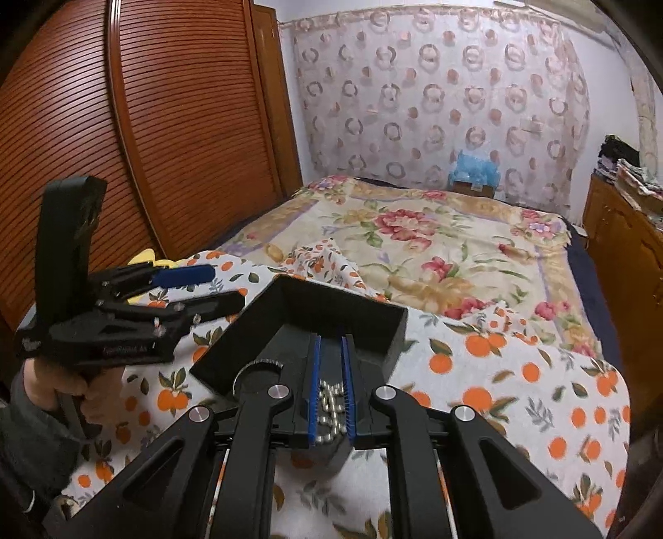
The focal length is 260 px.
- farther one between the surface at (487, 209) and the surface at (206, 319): The surface at (487, 209).
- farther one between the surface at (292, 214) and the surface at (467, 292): The surface at (292, 214).
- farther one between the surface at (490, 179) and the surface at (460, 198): The surface at (490, 179).
